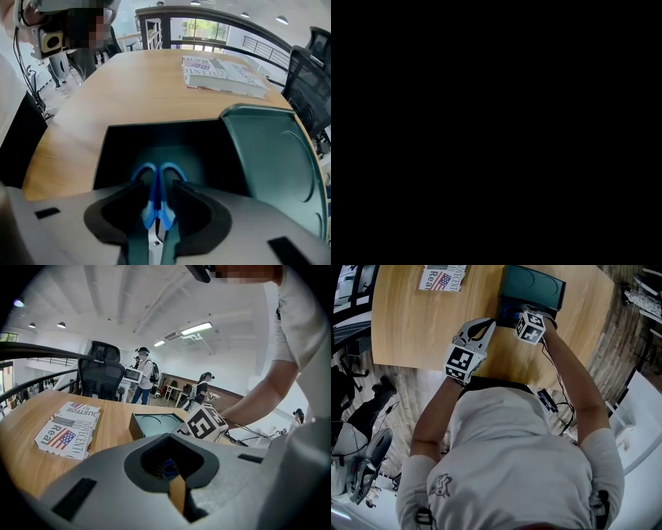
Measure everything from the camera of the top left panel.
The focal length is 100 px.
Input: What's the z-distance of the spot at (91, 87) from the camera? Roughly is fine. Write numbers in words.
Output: two hundred sixty-seven millimetres
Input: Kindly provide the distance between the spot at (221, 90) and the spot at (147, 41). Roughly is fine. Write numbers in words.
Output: six hundred sixty-four millimetres
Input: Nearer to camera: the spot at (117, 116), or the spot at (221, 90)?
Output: the spot at (117, 116)
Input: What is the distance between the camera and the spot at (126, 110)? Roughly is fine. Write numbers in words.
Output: one hundred ninety-five millimetres
